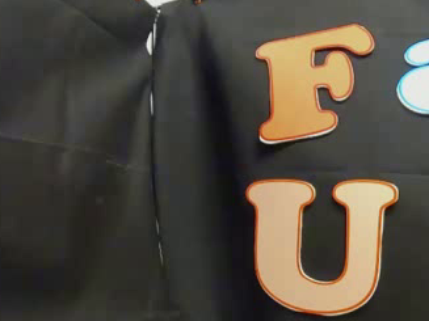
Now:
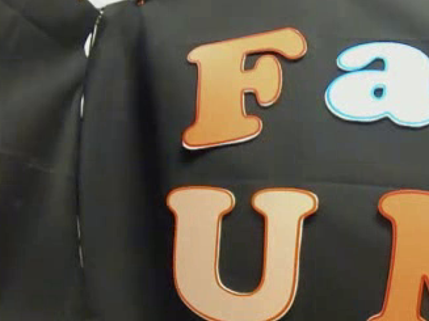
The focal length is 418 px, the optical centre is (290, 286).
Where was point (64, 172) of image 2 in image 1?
[140, 168]
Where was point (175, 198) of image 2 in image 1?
[254, 191]
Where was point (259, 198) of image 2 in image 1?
[340, 190]
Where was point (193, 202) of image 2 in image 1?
[273, 195]
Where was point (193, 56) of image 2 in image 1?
[262, 53]
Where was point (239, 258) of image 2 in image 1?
[321, 248]
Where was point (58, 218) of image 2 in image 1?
[136, 213]
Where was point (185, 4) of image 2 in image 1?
[244, 2]
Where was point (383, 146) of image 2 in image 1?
out of view
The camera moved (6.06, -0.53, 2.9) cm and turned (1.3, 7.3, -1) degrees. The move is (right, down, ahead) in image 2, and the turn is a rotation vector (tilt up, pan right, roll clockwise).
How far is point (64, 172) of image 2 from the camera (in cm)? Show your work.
In image 1: (140, 168)
Lens distortion: too large to triangulate
Depth: about 85.3 cm
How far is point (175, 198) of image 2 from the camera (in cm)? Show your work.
In image 1: (254, 191)
Lens distortion: too large to triangulate
Depth: about 88.2 cm
